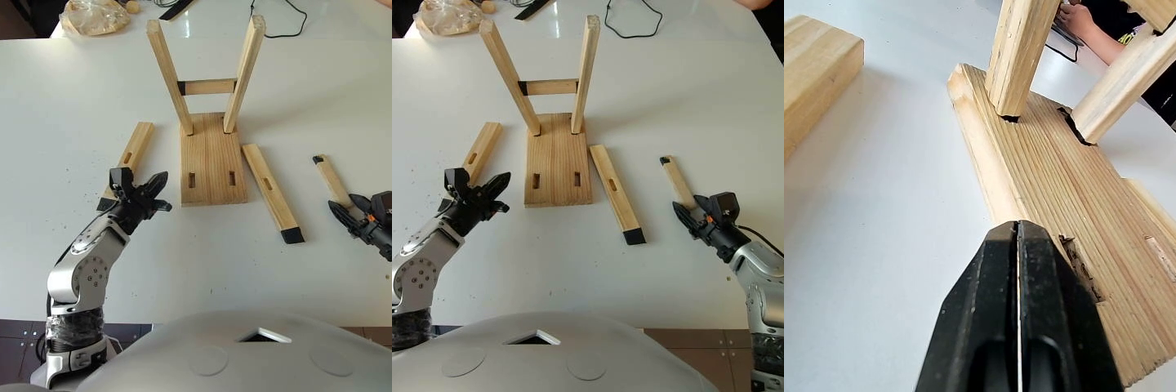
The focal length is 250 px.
### The surface at (1159, 246) further away than the surface at (1089, 104)? Reply YES or NO.
NO

### quick check: the surface at (1017, 153) or the surface at (881, 254) closer to cam?
the surface at (881, 254)

### What's the depth to the surface at (887, 233)?
11.8 cm

### From where this photo was taken, how far away is the surface at (1007, 123)?
18.3 cm

### Report the depth value at the surface at (836, 64).
14.8 cm

### I want to know how far the surface at (881, 254) is from the surface at (836, 64).
10.8 cm

